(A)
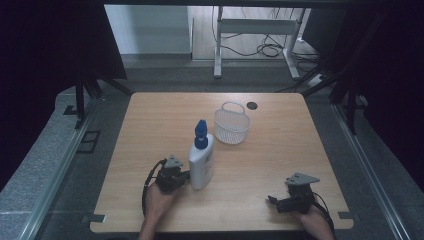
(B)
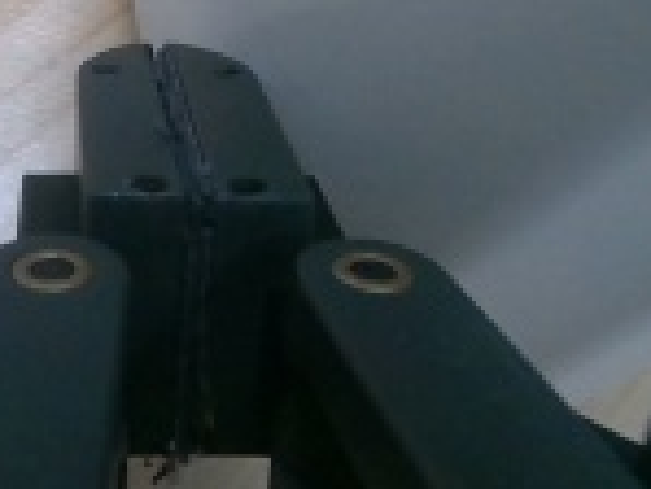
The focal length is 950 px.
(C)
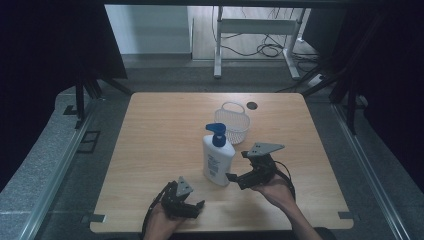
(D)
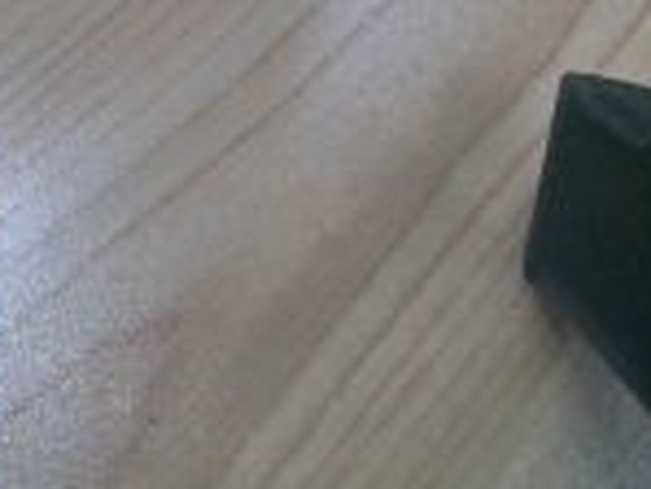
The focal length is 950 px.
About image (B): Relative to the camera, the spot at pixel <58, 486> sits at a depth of 54 millimeters.
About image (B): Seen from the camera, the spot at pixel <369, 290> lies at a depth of 76 millimeters.
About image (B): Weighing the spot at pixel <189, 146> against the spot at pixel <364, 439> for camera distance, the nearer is the spot at pixel <364, 439>.
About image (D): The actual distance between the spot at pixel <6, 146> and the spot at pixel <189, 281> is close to 26 millimeters.
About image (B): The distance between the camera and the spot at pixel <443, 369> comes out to 69 millimeters.
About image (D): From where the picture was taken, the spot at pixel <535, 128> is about 119 millimeters away.
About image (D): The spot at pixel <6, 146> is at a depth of 102 millimeters.
